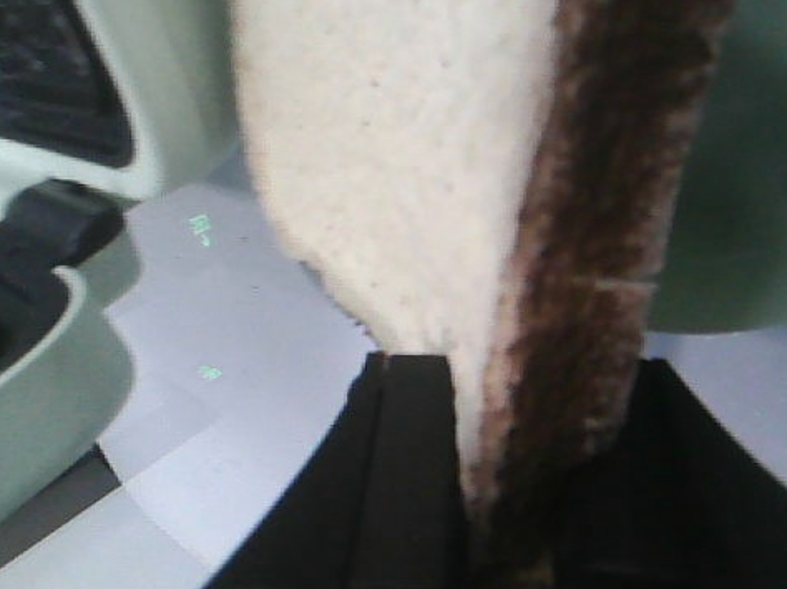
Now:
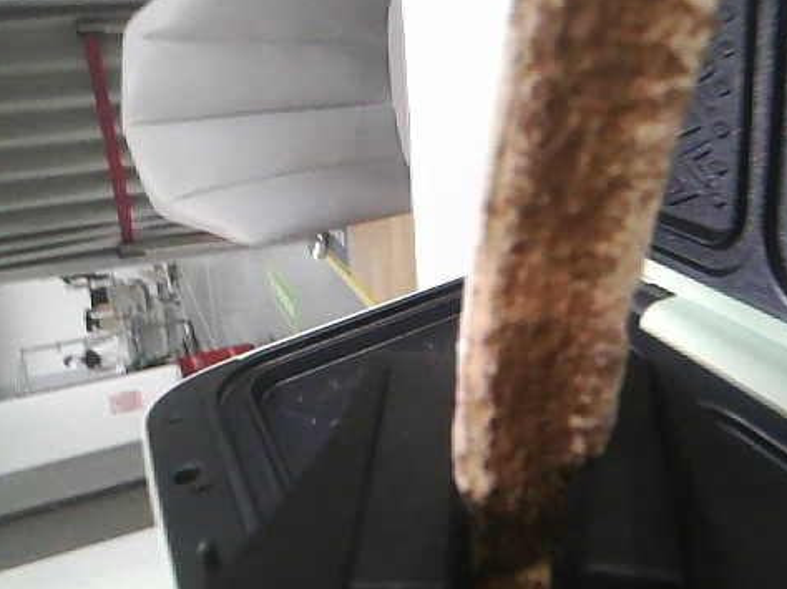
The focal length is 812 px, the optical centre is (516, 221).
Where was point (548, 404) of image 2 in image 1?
moved
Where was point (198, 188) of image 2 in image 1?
out of view
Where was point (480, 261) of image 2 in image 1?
moved
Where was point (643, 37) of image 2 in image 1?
moved
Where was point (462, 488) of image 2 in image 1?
moved
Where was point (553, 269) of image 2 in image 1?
moved
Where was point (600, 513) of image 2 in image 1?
on the gripper
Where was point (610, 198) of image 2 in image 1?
moved
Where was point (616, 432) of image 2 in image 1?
on the gripper
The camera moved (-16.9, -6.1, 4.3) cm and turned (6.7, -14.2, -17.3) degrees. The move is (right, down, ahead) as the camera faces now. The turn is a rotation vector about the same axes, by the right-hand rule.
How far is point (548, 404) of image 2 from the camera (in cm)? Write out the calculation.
Same point in image 1: it moved, so can't triangulate
Depth ≈ 8.5 cm
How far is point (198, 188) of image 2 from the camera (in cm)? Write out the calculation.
Same point in image 1: out of view, so can't triangulate
Depth ≈ 139.3 cm
